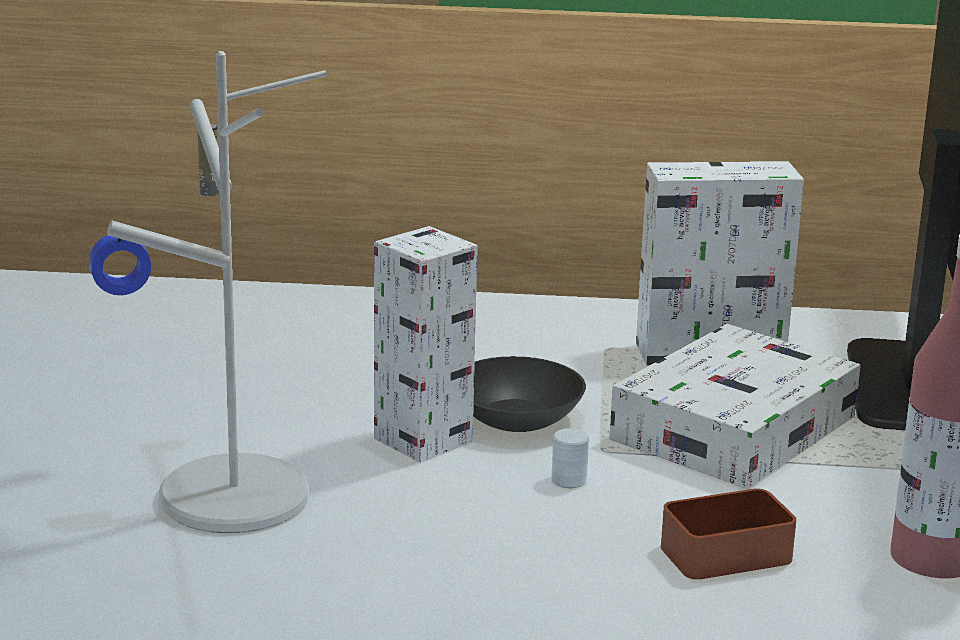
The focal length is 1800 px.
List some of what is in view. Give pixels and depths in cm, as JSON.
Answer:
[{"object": "tray", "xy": [728, 546], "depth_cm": 154.8}, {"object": "box", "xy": [424, 342], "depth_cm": 169.5}]

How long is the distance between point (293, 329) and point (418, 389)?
365 millimetres

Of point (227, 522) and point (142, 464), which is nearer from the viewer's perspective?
point (227, 522)

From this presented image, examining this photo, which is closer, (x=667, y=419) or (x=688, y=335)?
(x=667, y=419)

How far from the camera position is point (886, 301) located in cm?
229.4

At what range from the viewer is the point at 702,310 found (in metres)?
1.948

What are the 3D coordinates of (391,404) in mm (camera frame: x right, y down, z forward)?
(-86, 82, 1751)

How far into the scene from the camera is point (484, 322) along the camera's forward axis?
207.3 cm

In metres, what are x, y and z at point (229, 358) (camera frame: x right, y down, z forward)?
(-0.224, 0.034, 1.608)

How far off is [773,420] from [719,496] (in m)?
0.136

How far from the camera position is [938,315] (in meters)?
1.865

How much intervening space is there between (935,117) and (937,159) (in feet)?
0.776

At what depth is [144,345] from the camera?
198.8 centimetres

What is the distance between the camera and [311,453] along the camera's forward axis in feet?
5.757

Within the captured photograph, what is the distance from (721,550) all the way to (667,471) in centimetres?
19.9

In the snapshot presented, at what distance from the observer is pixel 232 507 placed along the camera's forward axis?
5.319 ft

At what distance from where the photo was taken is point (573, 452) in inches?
66.33

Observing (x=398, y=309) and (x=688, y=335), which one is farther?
(x=688, y=335)
